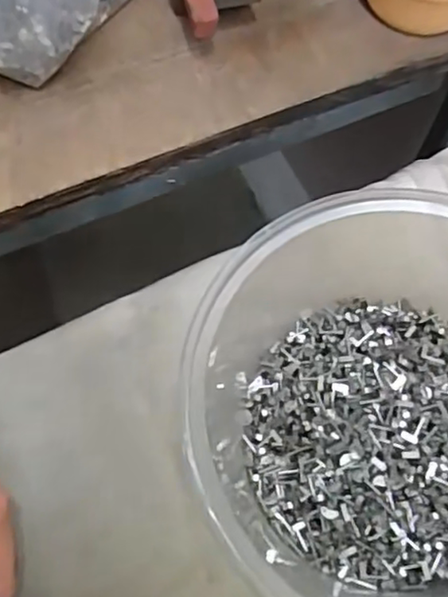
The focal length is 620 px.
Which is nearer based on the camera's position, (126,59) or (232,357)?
(232,357)

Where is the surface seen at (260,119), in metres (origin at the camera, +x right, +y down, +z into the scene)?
(0.017, -0.083, 0.281)

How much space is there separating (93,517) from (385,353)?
12.4 centimetres

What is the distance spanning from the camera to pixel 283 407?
0.788 feet

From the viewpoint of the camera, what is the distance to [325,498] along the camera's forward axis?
0.229 metres

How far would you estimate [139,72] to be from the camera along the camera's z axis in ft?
0.955

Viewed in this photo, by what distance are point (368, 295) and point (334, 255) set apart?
23mm

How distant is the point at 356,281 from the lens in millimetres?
248

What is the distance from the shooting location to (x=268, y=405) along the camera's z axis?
0.243 m

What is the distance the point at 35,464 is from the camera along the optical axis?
244 millimetres

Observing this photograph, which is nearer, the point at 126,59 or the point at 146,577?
the point at 146,577

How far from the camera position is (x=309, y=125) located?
0.336 meters

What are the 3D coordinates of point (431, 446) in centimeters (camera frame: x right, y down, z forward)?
(7.3, 5.2, 22.1)

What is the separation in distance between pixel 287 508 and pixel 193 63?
0.202 metres

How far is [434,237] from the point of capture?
23.6 cm

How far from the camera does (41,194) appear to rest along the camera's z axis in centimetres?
26.5

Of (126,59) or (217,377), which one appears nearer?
(217,377)

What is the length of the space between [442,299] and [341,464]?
0.252ft

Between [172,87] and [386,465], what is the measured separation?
18.9 centimetres

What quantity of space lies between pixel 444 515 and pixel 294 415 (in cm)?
6.1

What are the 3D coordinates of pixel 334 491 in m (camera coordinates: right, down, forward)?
(0.040, 0.069, 0.228)
